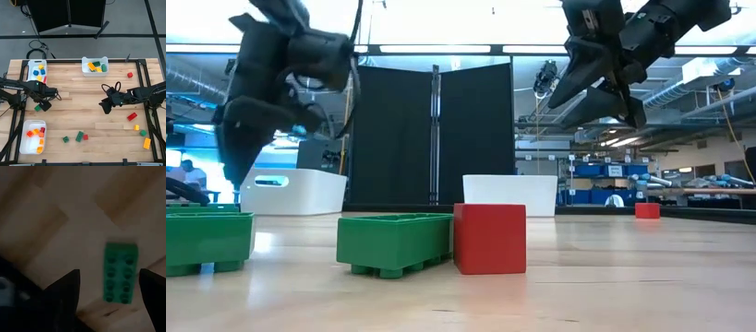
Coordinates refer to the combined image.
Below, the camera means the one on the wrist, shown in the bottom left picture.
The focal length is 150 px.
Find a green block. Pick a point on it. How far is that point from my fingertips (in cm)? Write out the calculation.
Where the fingertips would meet: at (111, 276), depth ≈ 11.0 cm
Green block: at (120, 273), depth ≈ 14.9 cm
Forward = object depth − fingertip depth = 14.9 − 11.0 = 3.9 cm
Right of the fingertips ≈ 1.3 cm
Down from the fingertips ≈ 0.4 cm
Distance = √(forward² + right² + down²) = √(3.9² + 1.3² + 0.4²) = 4.1 cm
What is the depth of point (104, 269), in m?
0.150
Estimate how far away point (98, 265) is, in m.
0.172
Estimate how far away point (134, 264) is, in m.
0.143
